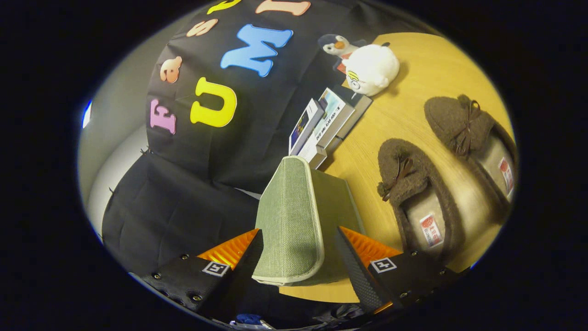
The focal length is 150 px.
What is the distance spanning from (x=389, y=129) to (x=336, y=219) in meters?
0.241

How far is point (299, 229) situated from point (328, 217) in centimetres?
7.3

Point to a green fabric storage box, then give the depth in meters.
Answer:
(294, 216), 0.200 meters

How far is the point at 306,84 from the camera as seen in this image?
0.636 meters

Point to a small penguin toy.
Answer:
(337, 44)

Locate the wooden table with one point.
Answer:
(426,69)

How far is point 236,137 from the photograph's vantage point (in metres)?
0.866

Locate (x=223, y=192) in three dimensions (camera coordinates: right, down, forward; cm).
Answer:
(-56.8, 18.3, 103.6)

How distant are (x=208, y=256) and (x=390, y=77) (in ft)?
1.527

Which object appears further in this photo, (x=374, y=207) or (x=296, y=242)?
(x=374, y=207)

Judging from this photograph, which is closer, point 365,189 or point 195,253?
point 365,189

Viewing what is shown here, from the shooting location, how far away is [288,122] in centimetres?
79.8

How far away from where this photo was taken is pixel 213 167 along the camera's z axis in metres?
1.040

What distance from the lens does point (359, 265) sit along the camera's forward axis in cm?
7.5

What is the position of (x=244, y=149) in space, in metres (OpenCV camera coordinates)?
(-0.351, -0.162, 0.930)

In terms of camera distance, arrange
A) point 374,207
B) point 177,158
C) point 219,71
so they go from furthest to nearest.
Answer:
point 177,158 → point 219,71 → point 374,207

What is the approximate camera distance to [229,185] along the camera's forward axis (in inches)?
46.49

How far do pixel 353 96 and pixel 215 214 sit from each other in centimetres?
106.8

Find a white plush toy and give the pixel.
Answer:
[371, 69]

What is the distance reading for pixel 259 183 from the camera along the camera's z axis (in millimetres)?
1144

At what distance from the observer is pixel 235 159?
98.7 cm
